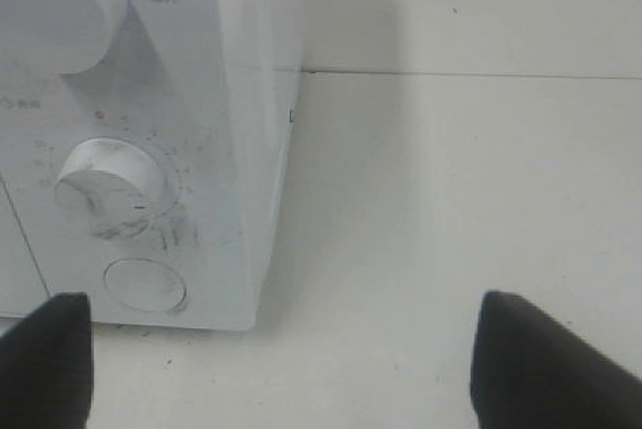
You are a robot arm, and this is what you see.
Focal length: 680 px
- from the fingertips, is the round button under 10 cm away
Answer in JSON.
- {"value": false}
